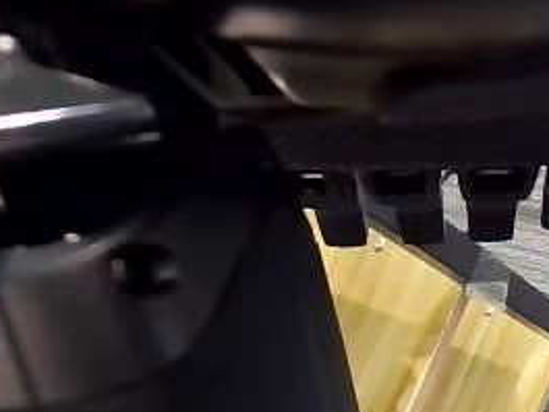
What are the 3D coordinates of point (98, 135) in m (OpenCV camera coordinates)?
(-0.014, -0.005, 0.058)

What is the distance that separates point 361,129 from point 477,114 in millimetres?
11

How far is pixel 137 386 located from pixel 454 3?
0.119 ft

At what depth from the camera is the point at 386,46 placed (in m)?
0.048

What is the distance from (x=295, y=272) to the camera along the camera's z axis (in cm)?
6.3

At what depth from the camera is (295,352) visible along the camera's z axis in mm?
60

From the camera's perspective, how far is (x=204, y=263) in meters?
0.054

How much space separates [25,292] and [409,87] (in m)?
0.032

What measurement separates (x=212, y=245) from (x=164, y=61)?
0.015 metres

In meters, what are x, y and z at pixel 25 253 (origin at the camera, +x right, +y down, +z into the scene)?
(-0.017, 0.004, 0.050)

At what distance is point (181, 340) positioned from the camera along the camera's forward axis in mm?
51

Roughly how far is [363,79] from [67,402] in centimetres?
3.3

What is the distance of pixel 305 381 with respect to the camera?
0.197 feet

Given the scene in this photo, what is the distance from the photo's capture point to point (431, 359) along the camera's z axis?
406 millimetres

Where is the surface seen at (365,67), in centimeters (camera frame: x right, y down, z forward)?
(0.7, -1.1, 5.0)

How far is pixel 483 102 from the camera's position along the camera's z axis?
0.172ft

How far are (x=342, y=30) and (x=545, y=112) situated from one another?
2.0 centimetres

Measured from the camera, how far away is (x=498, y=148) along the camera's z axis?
0.208ft
